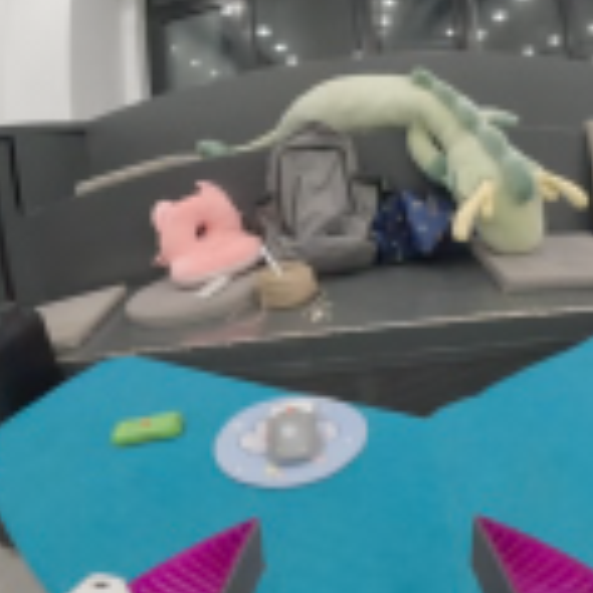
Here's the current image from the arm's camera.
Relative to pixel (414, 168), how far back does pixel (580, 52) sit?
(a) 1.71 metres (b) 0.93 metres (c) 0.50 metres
b
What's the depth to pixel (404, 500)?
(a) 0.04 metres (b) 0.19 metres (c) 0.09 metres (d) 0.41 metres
d
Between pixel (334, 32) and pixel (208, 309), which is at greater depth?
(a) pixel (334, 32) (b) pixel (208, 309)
a
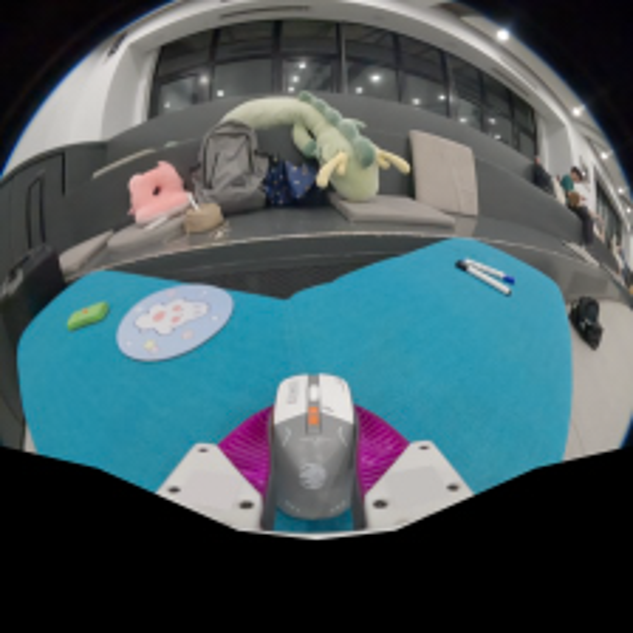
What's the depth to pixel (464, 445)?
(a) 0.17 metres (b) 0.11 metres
a
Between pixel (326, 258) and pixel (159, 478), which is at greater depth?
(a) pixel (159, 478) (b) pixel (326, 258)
b
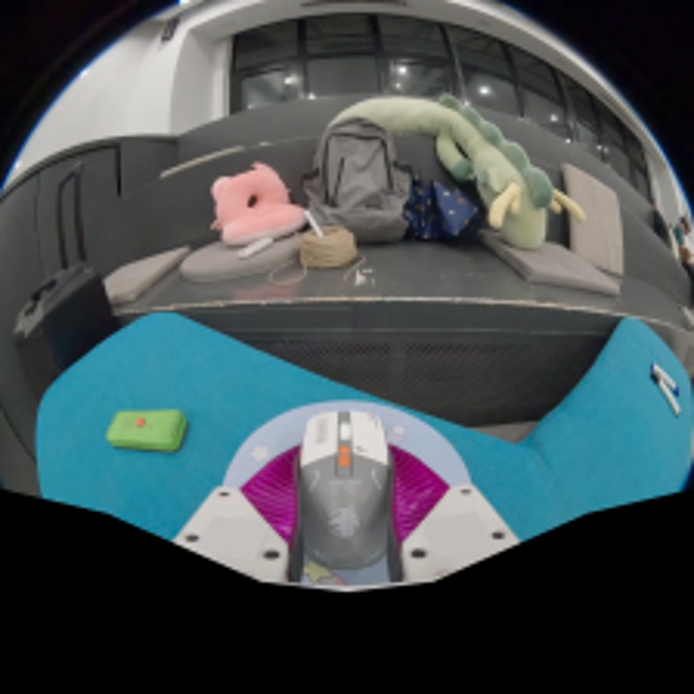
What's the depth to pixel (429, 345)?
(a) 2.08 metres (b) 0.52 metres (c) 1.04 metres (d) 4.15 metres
b
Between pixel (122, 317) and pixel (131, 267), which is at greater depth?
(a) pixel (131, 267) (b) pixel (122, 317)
a
